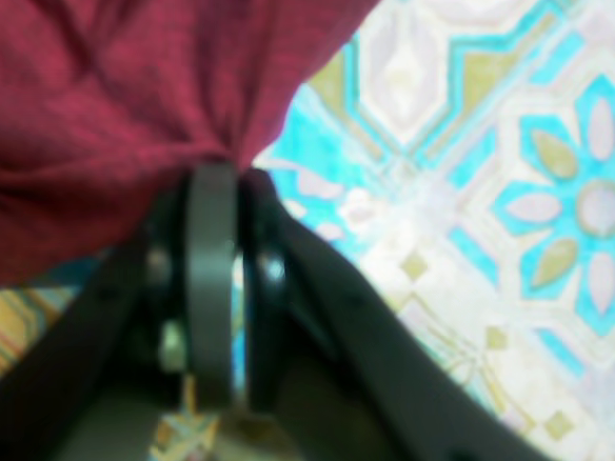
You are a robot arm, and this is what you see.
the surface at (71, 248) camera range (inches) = 5.5
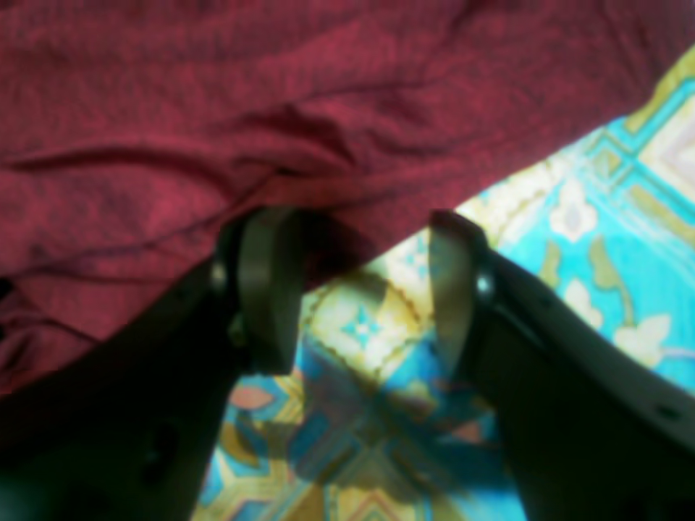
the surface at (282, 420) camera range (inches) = 4.9
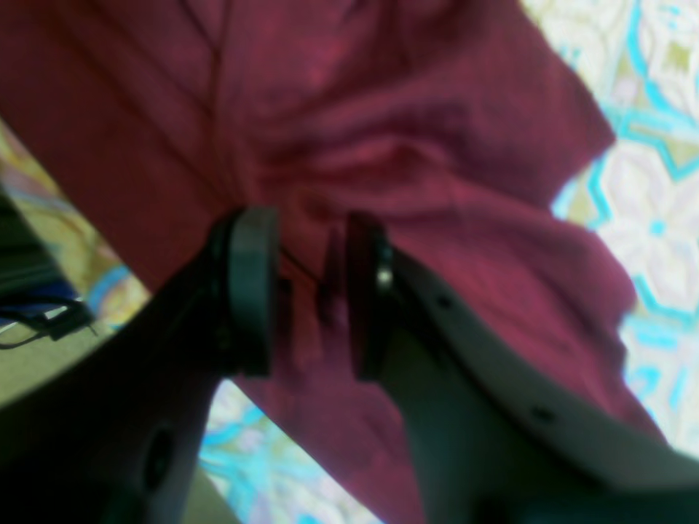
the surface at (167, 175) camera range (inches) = 5.4
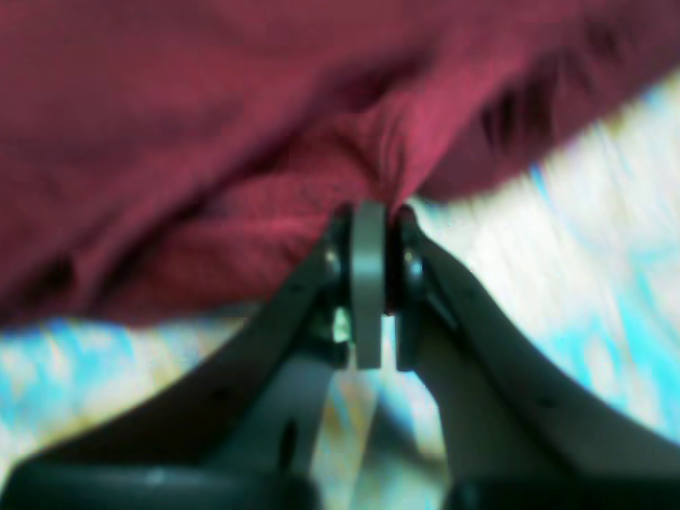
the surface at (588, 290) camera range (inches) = 6.4
